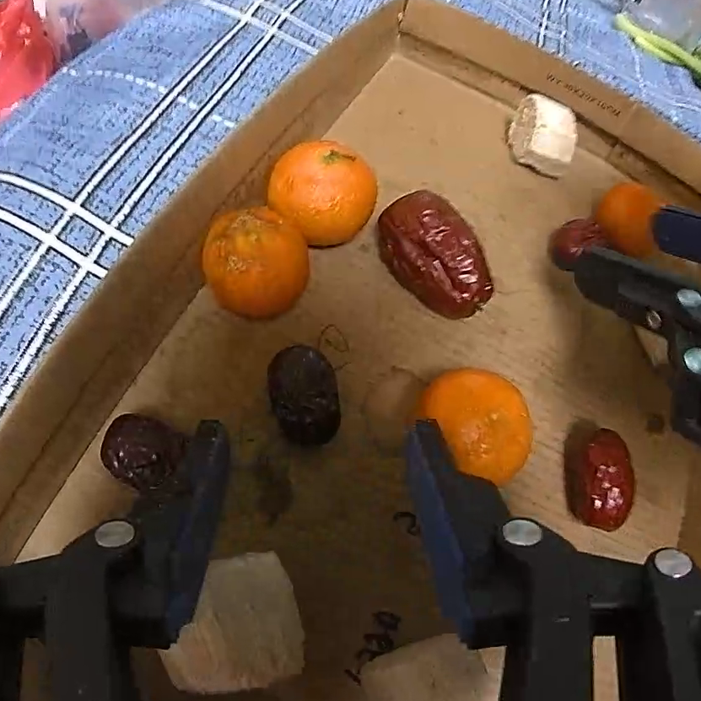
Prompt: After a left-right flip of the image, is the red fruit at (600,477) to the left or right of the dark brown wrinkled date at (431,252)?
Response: left

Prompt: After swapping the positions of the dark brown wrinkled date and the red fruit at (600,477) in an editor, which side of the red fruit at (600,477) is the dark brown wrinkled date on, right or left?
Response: right

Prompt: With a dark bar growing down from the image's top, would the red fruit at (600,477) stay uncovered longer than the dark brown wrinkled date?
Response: yes

